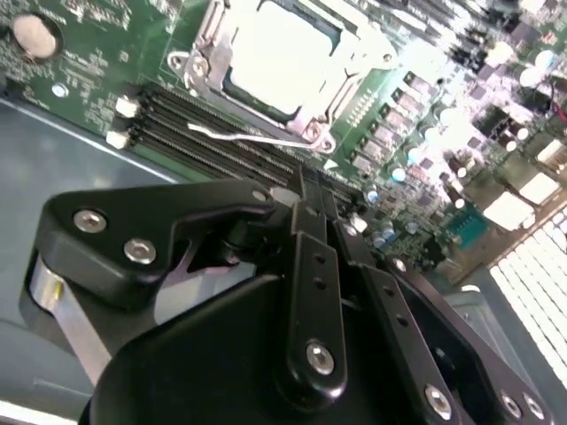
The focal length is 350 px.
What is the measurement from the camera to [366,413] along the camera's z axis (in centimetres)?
6.4

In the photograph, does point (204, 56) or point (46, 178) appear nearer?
point (204, 56)

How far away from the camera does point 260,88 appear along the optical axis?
18.2 cm

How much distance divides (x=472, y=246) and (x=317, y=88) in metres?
0.14

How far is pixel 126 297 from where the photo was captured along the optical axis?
0.226 ft

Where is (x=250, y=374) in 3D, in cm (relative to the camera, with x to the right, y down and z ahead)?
(-0.6, 2.9, 6.2)

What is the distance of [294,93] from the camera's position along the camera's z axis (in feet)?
0.60

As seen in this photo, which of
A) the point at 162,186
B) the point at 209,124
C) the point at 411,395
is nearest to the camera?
the point at 411,395

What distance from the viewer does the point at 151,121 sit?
0.652ft

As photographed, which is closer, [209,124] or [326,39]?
[326,39]

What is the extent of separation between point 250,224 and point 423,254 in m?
0.18

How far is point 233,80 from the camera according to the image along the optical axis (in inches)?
7.11

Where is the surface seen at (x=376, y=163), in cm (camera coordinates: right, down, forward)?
(5.6, -2.8, 21.1)

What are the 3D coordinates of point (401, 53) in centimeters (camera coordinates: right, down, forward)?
(6.1, -8.0, 17.7)

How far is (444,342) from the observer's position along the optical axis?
9.6cm

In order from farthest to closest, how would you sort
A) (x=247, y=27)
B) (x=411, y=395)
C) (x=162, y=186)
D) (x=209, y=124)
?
(x=209, y=124)
(x=247, y=27)
(x=162, y=186)
(x=411, y=395)

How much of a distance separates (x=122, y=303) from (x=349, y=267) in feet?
0.20

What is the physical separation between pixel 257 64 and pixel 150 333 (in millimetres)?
149

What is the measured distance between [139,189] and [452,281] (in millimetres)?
207

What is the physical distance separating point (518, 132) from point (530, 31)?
0.05 metres

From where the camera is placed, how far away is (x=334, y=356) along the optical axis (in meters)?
0.06

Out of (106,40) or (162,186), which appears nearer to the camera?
(162,186)

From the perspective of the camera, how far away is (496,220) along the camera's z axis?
19.7 centimetres
